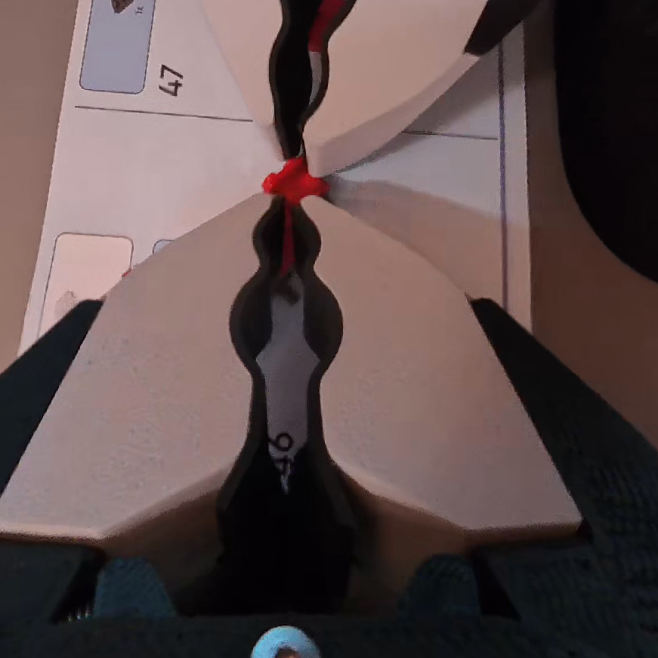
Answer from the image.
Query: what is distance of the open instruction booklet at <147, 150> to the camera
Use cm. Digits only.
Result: 15.3
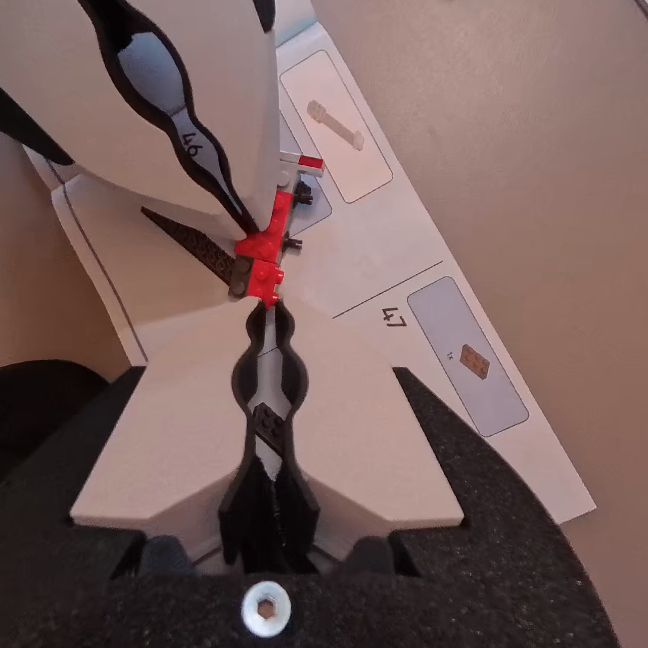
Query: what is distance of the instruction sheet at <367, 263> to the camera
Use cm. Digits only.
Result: 15.2
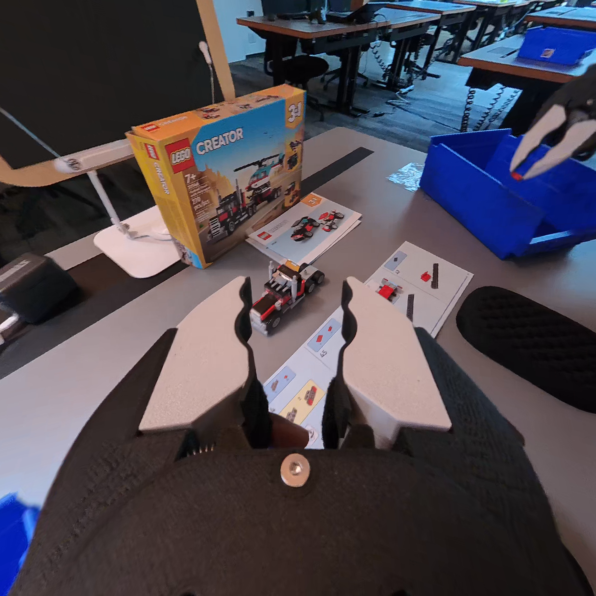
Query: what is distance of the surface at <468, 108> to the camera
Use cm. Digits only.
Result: 178.9
